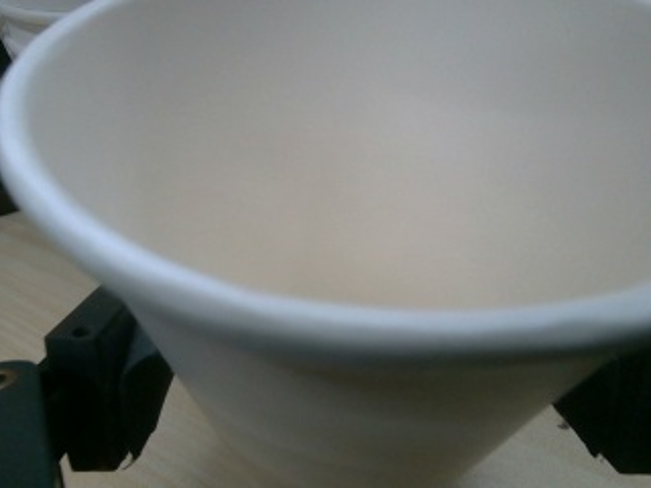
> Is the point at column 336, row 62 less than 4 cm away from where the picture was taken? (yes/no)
no
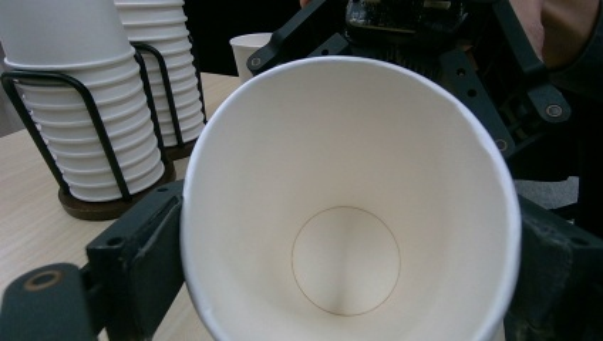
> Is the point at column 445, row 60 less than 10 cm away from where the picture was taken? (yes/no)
no
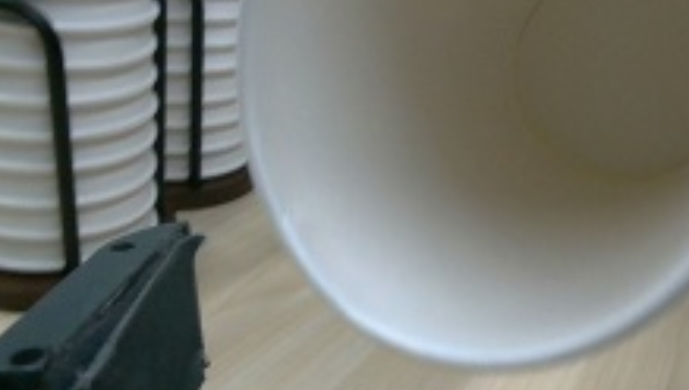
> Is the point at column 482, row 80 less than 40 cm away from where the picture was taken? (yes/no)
yes
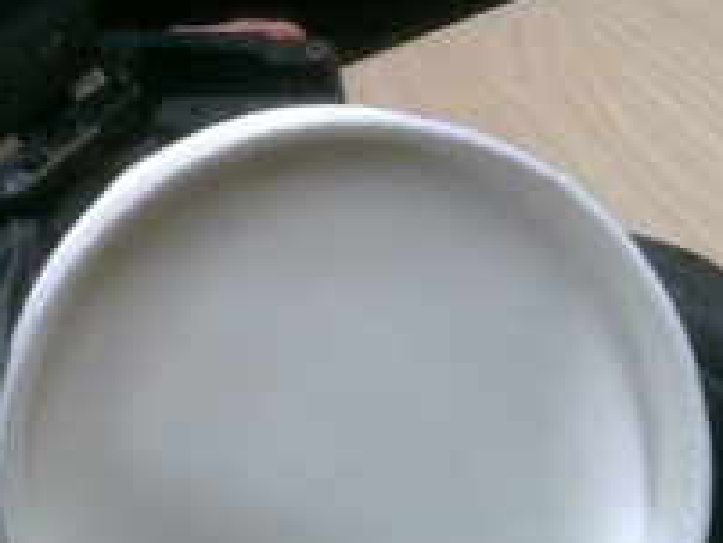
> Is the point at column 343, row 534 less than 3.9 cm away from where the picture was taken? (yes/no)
no
